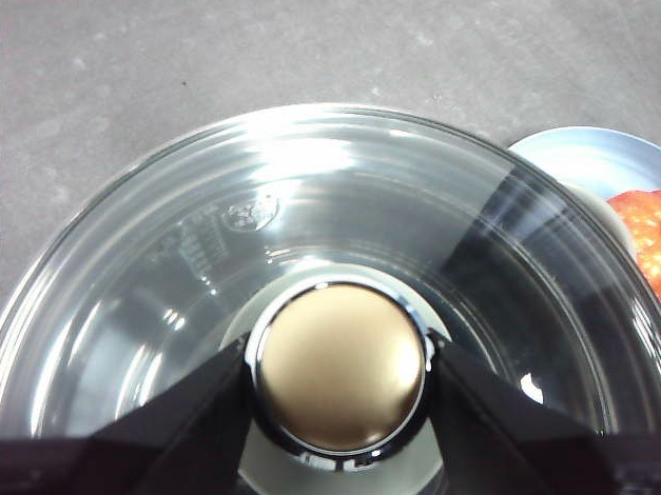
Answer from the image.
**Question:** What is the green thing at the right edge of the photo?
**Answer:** It's orange-red, not green.

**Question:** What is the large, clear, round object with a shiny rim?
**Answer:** A glass pot lid

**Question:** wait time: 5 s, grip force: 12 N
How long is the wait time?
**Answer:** The wait time is 5 seconds.

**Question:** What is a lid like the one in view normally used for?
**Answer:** Covering a pot or pan

**Question:** How far from the camera would you say the knob seen at column 341, row 365 is in meters? Tell me briefly.
**Answer:** Roughly 0.107 m from the viewpoint.

**Question:** So how far away from us is the spot at column 257, row 71 in this picture in meters? Tell me briefly.
**Answer:** Somewhere near 0.395 m.

**Question:** Please estimate how far the spot at column 173, row 442 lies from the knob seen at column 341, row 365. I need it in meters. Tell me briefly.
**Answer:** About 0.039 m, straight-line.

